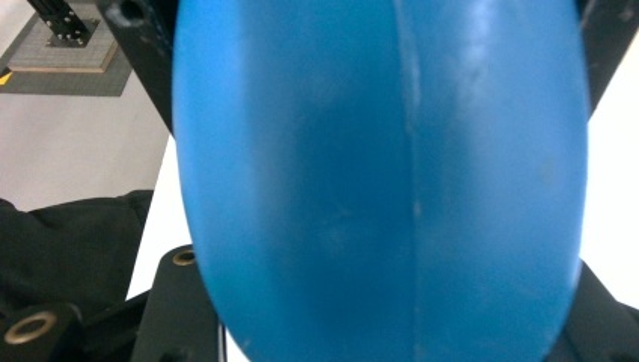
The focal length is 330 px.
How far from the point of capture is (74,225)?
399 mm

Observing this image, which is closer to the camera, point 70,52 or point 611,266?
point 611,266

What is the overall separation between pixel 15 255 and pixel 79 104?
110.3 cm

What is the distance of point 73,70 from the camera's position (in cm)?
130.0

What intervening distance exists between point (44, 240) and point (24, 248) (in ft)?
0.06

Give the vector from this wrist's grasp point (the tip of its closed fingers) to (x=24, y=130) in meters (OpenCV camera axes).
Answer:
(-1.091, -0.191, 1.084)

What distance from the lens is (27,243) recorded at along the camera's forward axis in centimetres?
37.5

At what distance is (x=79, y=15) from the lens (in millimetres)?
1431

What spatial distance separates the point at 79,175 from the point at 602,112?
4.360 ft

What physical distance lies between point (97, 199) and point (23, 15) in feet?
5.40

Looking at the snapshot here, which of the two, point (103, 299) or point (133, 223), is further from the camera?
point (133, 223)

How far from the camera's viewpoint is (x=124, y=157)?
3.647ft

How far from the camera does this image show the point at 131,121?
3.886 feet

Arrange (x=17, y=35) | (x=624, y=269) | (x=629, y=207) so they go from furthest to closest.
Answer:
(x=17, y=35) > (x=629, y=207) > (x=624, y=269)

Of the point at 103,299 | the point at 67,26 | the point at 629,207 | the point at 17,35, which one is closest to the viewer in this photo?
the point at 629,207

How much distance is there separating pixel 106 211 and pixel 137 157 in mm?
783

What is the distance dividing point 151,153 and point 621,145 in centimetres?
118.0

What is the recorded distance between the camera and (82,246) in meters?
0.39

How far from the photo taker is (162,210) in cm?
30.7

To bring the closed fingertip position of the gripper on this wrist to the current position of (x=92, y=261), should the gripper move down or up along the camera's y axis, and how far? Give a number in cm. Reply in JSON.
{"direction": "down", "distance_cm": 8.9}

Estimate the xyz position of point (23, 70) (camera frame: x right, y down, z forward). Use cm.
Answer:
(-120.5, -45.1, 132.8)

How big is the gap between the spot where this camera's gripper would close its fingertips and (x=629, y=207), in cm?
31.5

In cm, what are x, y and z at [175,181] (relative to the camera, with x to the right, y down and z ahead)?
(-14.1, 0.1, 32.2)

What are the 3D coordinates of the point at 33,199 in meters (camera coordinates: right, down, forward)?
(-0.928, 0.062, 1.058)

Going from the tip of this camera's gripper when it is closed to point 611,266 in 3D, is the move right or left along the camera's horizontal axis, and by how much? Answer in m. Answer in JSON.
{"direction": "right", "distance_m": 0.227}

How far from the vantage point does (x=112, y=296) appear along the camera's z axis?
381mm

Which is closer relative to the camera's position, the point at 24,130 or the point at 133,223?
the point at 133,223
